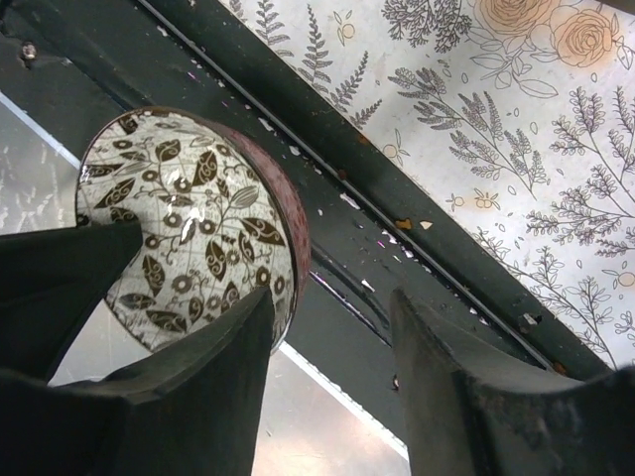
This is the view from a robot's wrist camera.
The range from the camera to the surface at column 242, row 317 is 112 millimetres.
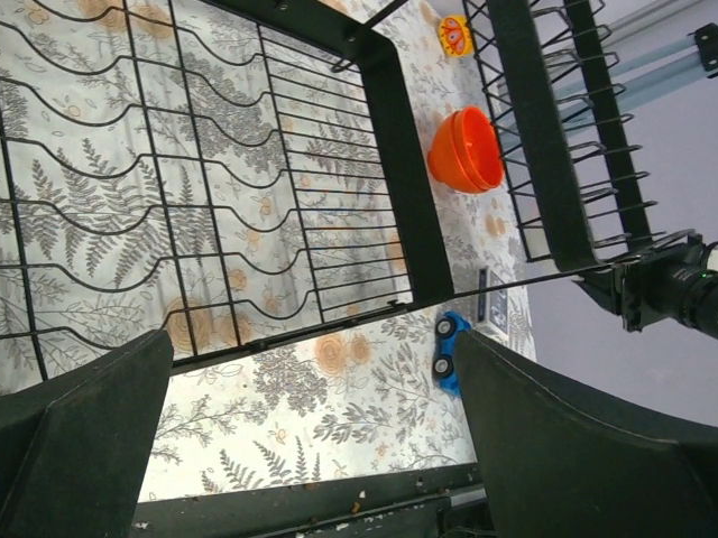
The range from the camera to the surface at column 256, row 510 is 346 millimetres.
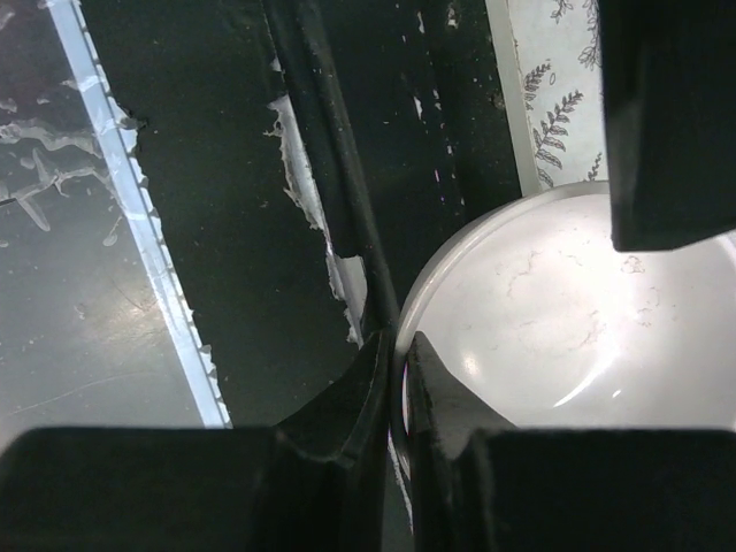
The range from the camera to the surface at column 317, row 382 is 206 millimetres.
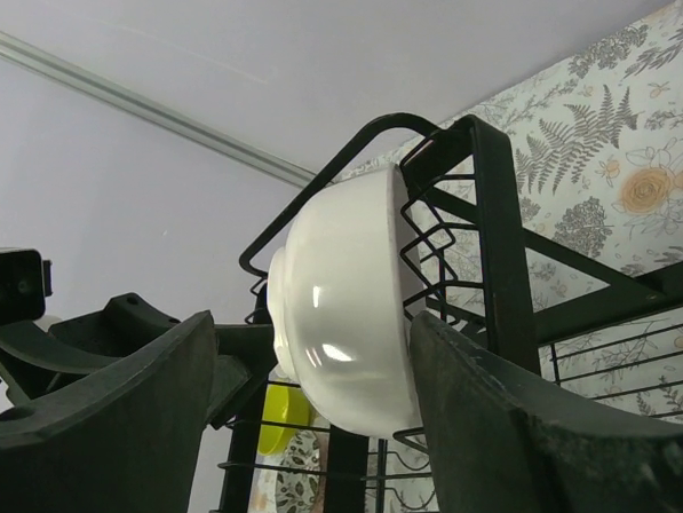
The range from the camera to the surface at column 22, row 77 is 769 millimetres.
